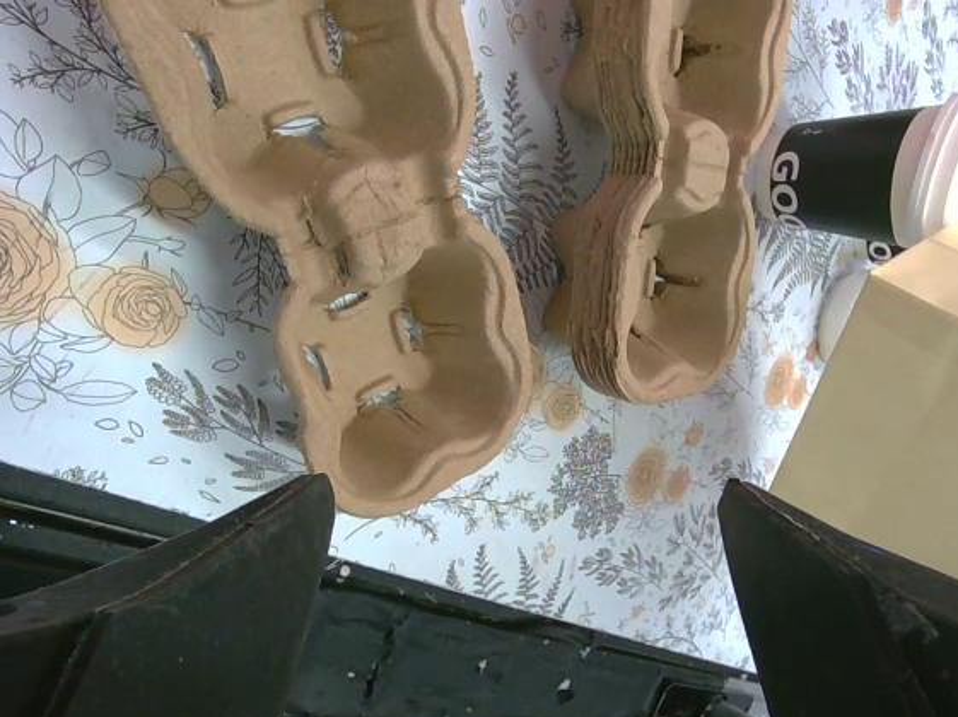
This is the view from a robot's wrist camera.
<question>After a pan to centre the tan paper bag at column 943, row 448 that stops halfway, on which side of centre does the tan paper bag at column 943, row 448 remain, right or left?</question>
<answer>Right.</answer>
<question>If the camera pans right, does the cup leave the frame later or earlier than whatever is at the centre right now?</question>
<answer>Later.</answer>
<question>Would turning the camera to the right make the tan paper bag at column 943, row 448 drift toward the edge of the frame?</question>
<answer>No.</answer>
